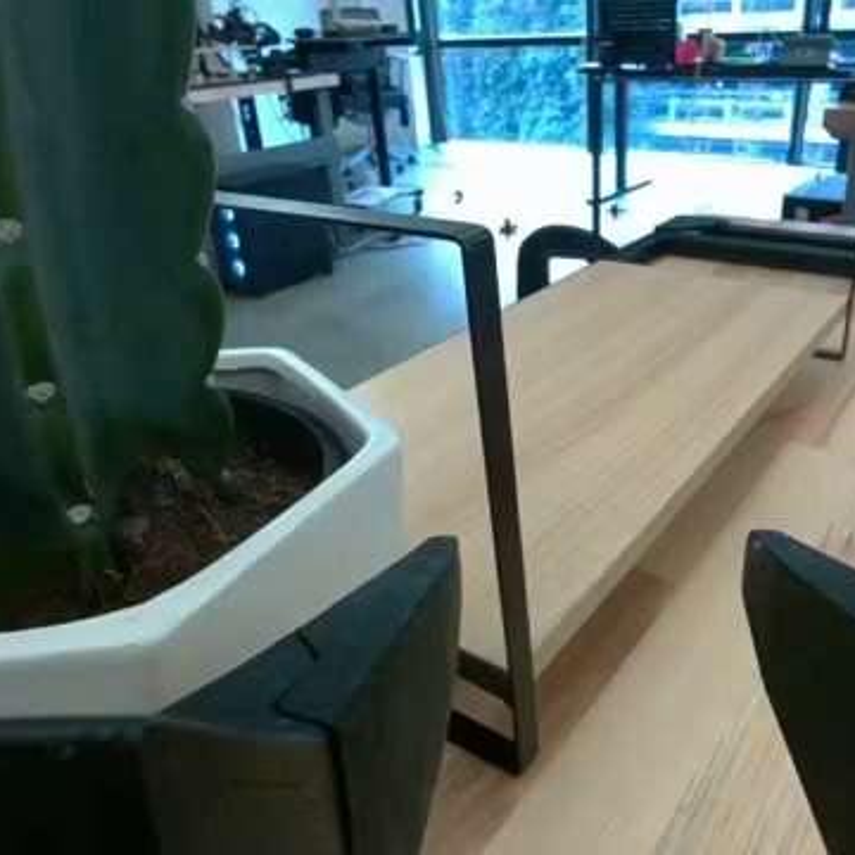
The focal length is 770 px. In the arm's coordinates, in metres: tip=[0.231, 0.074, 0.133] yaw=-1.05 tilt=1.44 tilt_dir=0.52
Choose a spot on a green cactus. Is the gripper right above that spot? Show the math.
Green cactus: at (74, 571)
Where the gripper would land: below the picture
Offset right in the picture ≈ -0.104 m
Offset up in the picture ≈ 0.036 m
Picture right, in the arm's axes = (cos(yaw), sin(yaw)) = (cos(-1.05), sin(-1.05)) = (0.498, -0.867)
Picture up, in the arm's axes = (-sin(yaw), cos(yaw)) = (0.867, 0.498)
Move = offset right × picture right + offset up × picture up = -0.104 × (0.498, -0.867) + 0.036 × (0.867, 0.498) = (-0.021, 0.108) m
Target = tip + move = (0.231, 0.074) + (-0.021, 0.108) = (0.210, 0.182) m
Length of the move = √((-0.021)² + 0.108²) = 0.110 m
Lined up (within 0.02 m)? 0.110 ≥ 0.02, so no
